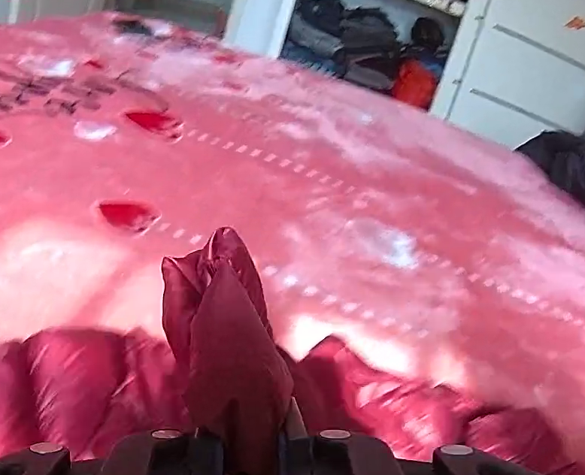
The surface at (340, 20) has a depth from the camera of 2.20 m.
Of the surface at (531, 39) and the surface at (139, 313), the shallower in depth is the surface at (139, 313).
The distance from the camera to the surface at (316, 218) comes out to 0.43 m.
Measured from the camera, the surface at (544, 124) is 2.07 m away.
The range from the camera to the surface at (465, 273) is 0.43 m.
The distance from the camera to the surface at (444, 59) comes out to 2.15 m.
